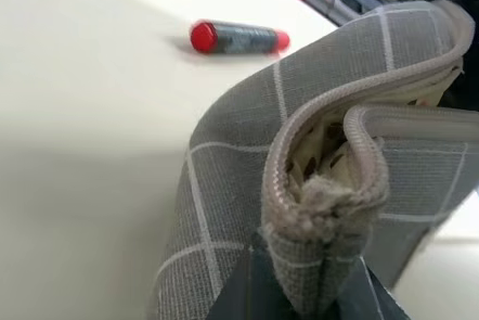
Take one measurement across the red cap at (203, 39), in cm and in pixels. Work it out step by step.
Physical size ≈ 1.9 cm
Edges: (203, 22), (203, 52)
Apparent size = 52 − 22 = 30 px
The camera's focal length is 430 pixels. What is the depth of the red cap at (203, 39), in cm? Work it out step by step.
Distance from the camera = focal length × physical size / apparent size = 430 × 1.9 / 30 = 27.2 cm
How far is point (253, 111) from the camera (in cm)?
12.6
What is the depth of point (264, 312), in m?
0.062
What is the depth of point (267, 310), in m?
0.063
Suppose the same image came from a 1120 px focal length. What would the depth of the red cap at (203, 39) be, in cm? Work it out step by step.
Distance from the camera = focal length × physical size / apparent size = 1120 × 1.9 / 30 = 70.9 cm
